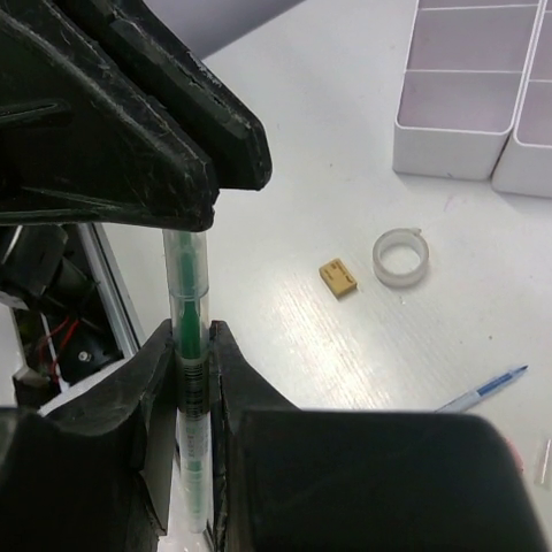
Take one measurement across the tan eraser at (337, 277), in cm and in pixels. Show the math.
Real span ≈ 3.5 cm
Edges: (326, 263), (348, 292)
Apparent span = √((348 - 326)² + (292 - 263)²) = 36 px
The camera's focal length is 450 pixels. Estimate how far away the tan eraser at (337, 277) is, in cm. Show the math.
Depth = focal length · real span / apparent span = 450 · 3.5 / 36 = 43.8 cm
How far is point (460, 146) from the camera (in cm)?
40.3
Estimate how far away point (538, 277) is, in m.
0.386
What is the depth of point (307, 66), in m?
0.566
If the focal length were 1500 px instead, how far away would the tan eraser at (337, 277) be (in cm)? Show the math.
Depth = focal length · real span / apparent span = 1500 · 3.5 / 36 = 145.8 cm
